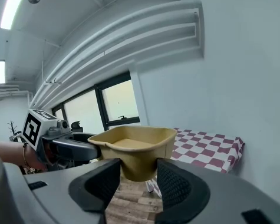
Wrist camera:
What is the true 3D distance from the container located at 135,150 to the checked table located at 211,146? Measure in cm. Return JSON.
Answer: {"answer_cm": 72.7}
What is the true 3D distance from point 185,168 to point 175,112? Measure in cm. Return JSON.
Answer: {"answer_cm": 118.4}
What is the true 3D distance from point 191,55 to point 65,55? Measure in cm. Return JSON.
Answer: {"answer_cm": 251.4}
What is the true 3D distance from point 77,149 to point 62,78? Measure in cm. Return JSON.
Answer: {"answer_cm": 195.9}
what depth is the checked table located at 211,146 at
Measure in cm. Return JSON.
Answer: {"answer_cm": 53.2}
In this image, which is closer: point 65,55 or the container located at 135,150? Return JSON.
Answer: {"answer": "container located at 135,150"}
